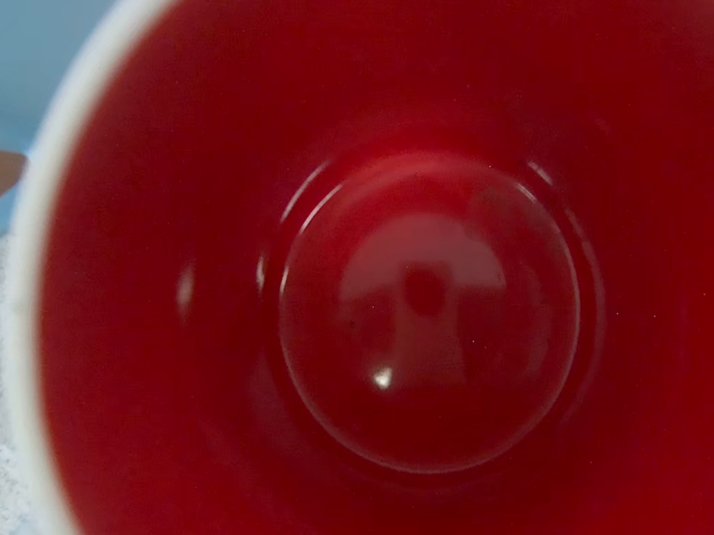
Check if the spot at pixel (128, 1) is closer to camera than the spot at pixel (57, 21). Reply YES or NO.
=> YES.
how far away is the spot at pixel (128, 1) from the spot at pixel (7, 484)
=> 198mm.
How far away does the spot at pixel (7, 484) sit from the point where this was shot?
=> 181mm.
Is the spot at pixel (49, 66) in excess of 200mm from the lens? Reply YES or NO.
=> NO.
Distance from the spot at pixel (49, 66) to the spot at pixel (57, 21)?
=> 10mm.
